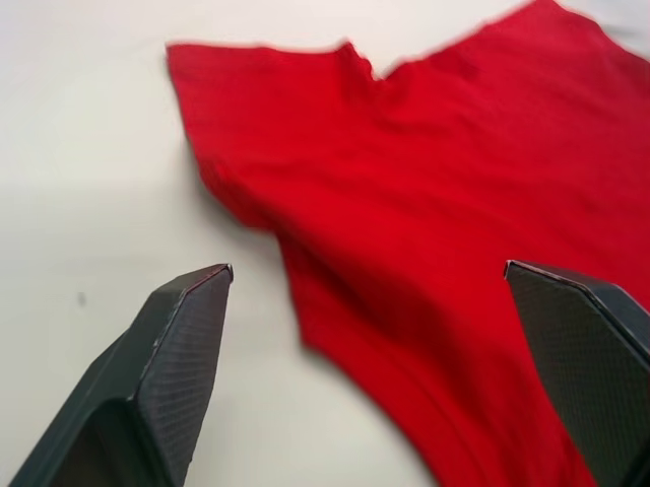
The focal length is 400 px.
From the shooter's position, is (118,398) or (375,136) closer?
(118,398)

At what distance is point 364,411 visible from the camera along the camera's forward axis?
141 mm

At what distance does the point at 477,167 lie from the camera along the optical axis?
0.232 m

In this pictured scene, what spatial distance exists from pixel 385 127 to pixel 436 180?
4.7cm

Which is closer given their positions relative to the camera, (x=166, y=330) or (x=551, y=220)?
(x=166, y=330)

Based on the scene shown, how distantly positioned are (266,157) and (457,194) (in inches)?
4.09

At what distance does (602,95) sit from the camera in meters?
0.303

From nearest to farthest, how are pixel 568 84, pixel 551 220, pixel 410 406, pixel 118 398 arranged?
pixel 118 398 < pixel 410 406 < pixel 551 220 < pixel 568 84

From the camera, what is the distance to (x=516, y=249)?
0.196m

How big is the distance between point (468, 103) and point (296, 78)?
0.374 feet

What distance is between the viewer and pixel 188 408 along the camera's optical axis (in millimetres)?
70

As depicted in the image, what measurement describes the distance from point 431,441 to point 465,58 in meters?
0.270

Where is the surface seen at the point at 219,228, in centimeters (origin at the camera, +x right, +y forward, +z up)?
(-4.7, 17.7, 0.6)

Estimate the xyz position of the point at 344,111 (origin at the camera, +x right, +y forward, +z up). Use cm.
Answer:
(1.2, 24.4, 8.0)

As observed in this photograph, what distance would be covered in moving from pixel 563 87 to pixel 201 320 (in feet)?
1.081

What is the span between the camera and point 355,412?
0.141 metres

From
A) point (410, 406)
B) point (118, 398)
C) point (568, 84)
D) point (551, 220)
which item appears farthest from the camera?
point (568, 84)

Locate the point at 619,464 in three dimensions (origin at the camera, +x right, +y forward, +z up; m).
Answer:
(0.045, 0.061, -0.034)

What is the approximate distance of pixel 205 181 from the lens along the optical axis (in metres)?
0.189

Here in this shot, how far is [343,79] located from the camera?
0.256m

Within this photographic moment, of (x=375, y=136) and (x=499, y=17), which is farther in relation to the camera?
(x=499, y=17)

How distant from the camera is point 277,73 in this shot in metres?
0.245

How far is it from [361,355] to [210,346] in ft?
0.273
